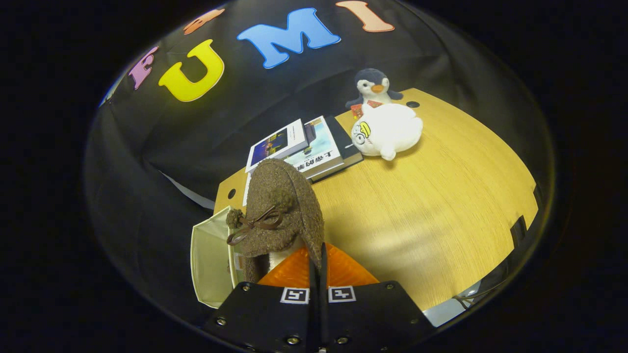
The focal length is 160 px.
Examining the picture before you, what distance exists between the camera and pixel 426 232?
264 mm

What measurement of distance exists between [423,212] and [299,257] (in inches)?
11.66

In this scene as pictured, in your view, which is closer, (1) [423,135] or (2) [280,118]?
(1) [423,135]

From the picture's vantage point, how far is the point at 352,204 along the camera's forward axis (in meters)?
0.380

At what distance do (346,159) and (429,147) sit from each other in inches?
9.44

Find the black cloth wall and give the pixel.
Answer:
(146, 161)

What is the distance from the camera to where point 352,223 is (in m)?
0.353

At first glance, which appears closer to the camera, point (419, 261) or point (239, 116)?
point (419, 261)

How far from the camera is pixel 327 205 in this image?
40.7 centimetres

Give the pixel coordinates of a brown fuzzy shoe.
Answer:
(282, 211)

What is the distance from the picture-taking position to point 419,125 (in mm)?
323

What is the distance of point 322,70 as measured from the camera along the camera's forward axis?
0.503m

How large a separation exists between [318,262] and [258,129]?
72.8cm

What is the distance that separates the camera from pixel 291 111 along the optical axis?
643mm

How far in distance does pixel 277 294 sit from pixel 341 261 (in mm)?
60

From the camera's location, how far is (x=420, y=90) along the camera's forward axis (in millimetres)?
524

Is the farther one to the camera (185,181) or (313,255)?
(185,181)

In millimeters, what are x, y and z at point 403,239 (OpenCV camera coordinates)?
(174, 134, 281)

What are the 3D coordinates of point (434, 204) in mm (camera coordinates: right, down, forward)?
(253, 55, 283)
